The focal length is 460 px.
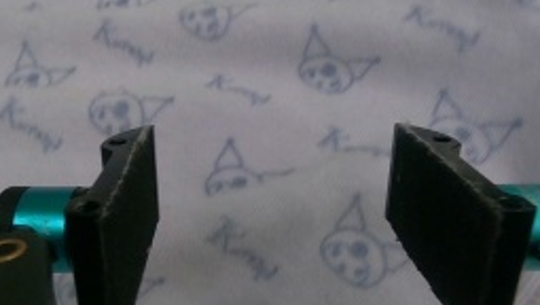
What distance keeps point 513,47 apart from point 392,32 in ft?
0.151

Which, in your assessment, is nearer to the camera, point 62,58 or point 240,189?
point 240,189

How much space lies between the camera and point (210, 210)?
0.158m

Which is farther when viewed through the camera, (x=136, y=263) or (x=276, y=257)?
(x=276, y=257)

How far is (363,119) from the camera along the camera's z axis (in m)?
0.175

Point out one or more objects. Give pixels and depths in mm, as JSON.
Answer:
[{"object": "garment", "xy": [223, 49], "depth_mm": 193}]

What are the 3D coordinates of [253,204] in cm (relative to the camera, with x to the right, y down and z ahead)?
(-0.6, 1.8, 15.9)

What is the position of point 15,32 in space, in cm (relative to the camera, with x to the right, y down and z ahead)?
(-11.8, -5.6, 20.3)

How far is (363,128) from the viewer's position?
17.3 cm

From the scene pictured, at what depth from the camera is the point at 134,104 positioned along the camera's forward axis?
0.592 ft

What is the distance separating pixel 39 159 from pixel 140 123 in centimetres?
4.1

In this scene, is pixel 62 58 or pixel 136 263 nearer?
pixel 136 263

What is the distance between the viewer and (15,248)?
66 millimetres

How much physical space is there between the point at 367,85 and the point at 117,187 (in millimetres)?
125

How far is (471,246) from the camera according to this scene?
0.263 feet

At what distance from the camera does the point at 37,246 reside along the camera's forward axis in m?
0.066

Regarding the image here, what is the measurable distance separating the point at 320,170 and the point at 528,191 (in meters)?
0.084

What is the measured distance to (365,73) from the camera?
18.5cm
